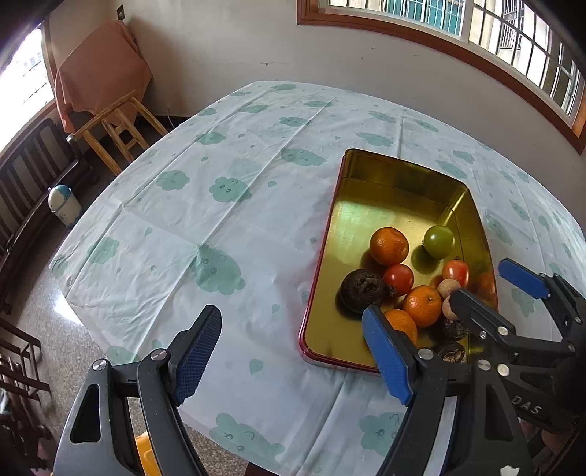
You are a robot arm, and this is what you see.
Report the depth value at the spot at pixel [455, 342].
About 154 millimetres.
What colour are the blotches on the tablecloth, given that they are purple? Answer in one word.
Green
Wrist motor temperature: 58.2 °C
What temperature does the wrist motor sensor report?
58.2 °C
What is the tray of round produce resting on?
The tray is on a table covered with a patterned cloth.
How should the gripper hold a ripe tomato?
Gently, without squeezing
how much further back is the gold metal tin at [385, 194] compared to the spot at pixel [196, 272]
About 57 millimetres.
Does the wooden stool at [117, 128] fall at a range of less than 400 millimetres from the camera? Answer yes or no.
No.
